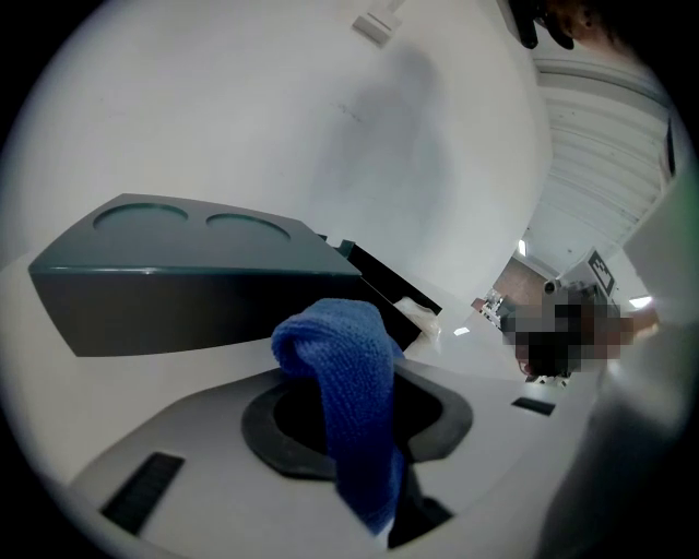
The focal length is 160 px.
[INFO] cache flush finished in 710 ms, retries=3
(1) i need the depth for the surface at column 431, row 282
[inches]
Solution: 30 inches
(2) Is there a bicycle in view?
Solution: No, no bicycle is visible.
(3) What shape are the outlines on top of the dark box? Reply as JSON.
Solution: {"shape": "round"}
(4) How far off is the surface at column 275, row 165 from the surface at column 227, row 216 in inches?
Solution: 9 inches
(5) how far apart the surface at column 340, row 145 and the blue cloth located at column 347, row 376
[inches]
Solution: 16 inches
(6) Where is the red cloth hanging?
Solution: The cloth is blue; it hangs over a dark opening.
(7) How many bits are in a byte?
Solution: Eight bits
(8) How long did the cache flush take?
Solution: 710 ms
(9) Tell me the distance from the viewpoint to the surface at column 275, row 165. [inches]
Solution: 11 inches
